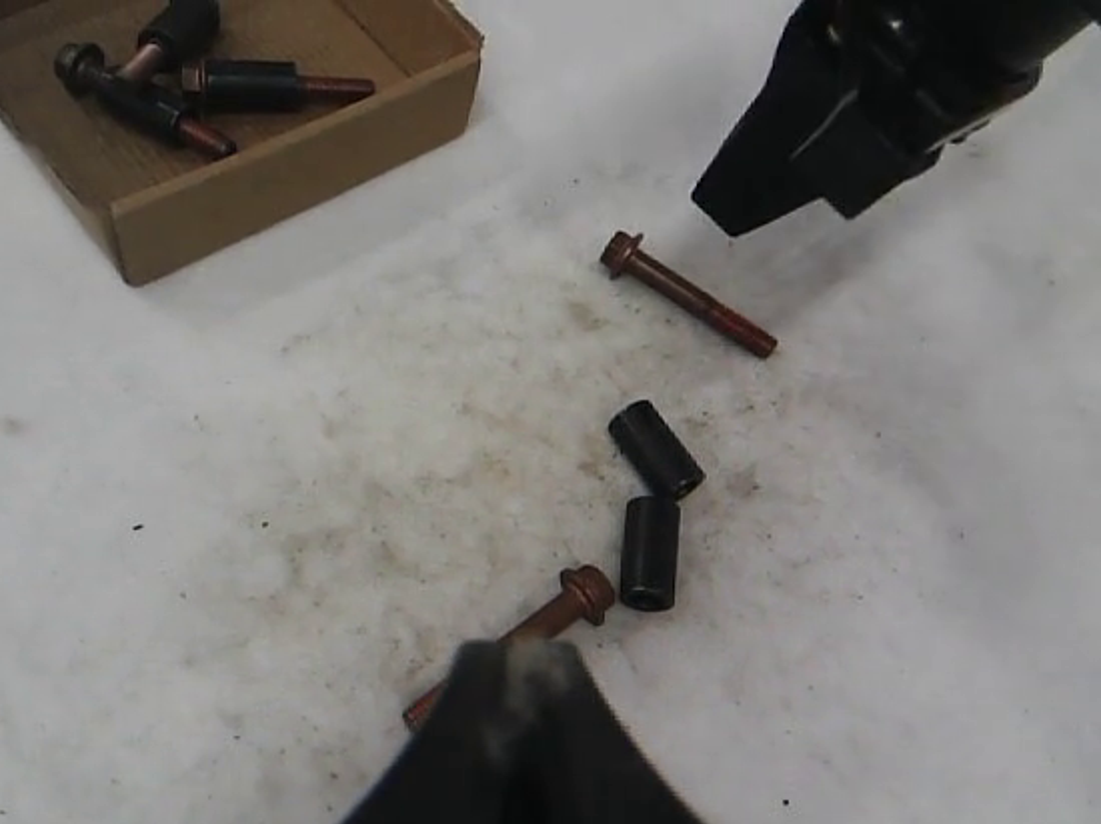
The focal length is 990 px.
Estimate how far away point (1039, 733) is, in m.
0.319
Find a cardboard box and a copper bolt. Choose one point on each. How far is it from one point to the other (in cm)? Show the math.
Cardboard box: at (157, 205), depth ~ 32.2 cm
Copper bolt: at (623, 259), depth ~ 37.3 cm
Gap across the image ~ 15.8 cm
Depth gap = 37.3 - 32.2 = 5.1 cm
Total distance = sqrt(gap across the image**2 + depth gap**2) = sqrt(15.8**2 + 5.1**2) = 16.6 cm
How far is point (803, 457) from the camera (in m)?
0.357
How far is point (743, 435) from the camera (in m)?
0.357
